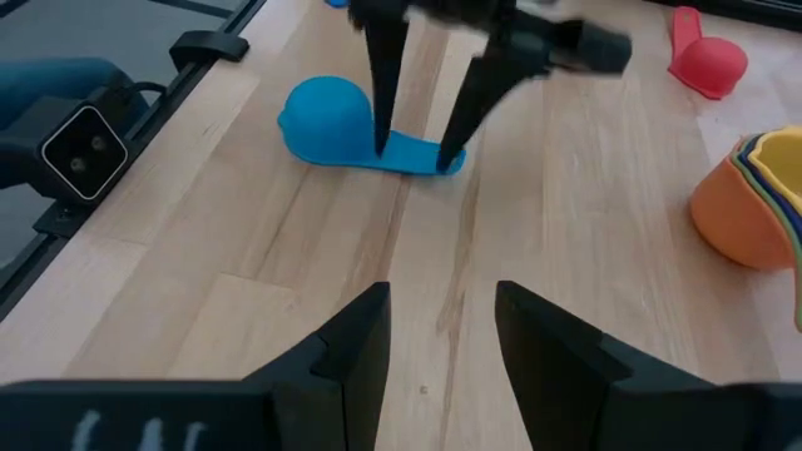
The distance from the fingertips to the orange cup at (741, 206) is 23.8 centimeters.
